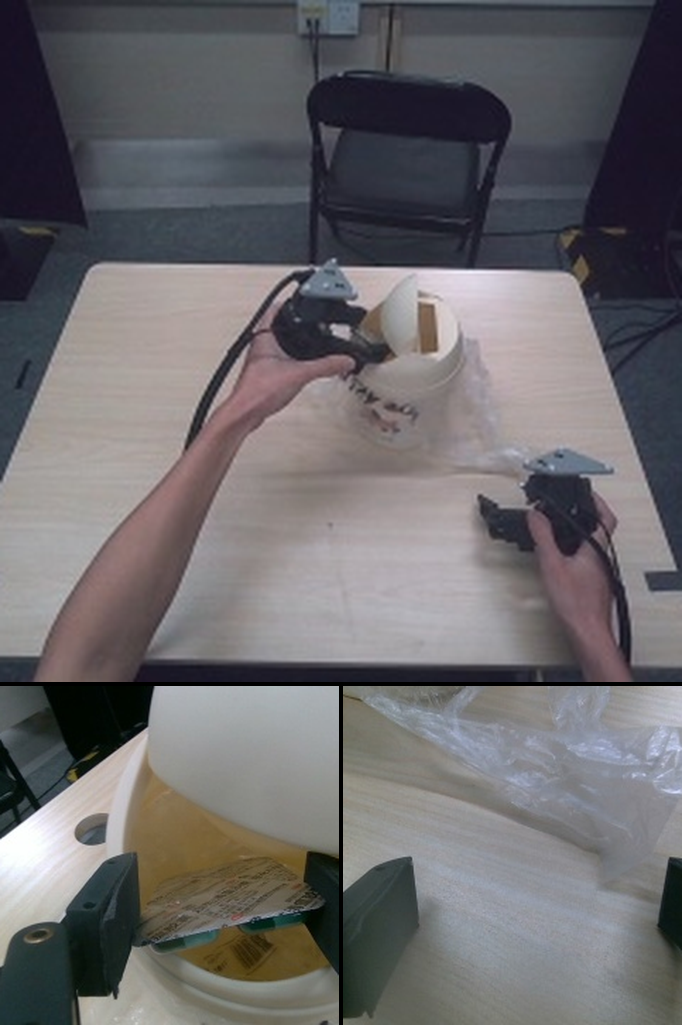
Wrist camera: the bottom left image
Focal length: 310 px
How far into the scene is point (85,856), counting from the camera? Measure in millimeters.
322
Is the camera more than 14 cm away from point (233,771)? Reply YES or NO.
NO
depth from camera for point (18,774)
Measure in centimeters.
85.1
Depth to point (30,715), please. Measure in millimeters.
1607
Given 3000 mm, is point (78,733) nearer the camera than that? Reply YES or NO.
YES
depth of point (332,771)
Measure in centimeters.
7.2
